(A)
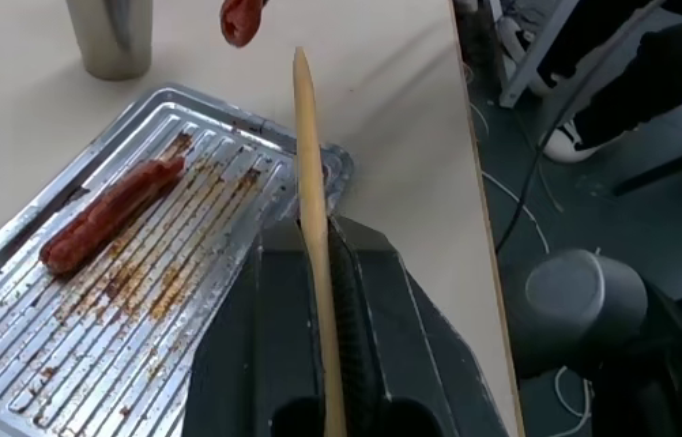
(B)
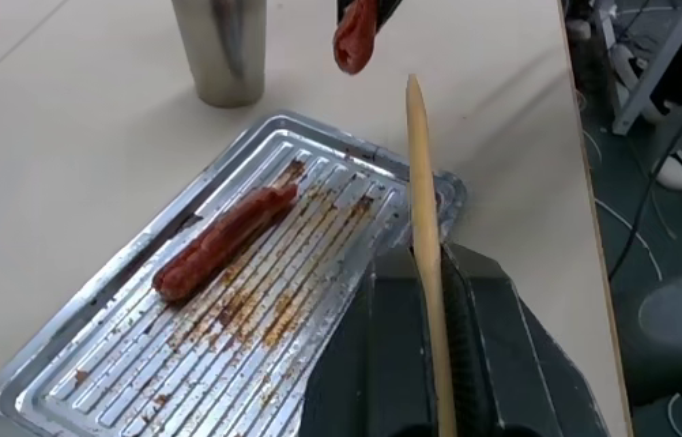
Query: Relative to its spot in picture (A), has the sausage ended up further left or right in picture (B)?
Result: right
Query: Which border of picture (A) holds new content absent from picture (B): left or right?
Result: right
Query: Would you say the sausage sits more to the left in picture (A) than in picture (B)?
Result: yes
